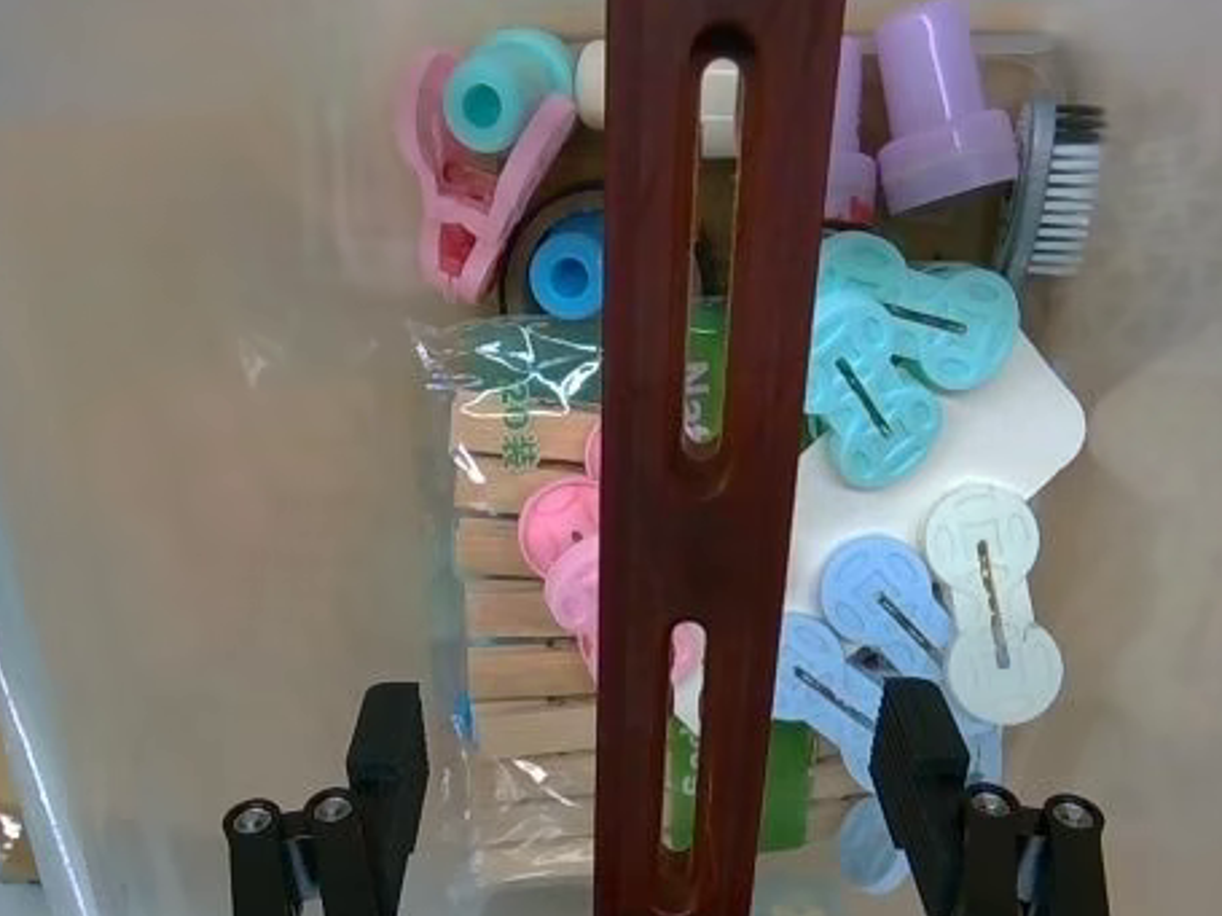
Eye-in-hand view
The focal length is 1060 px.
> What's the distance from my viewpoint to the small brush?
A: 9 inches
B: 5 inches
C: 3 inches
A
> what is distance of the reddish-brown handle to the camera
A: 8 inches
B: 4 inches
B
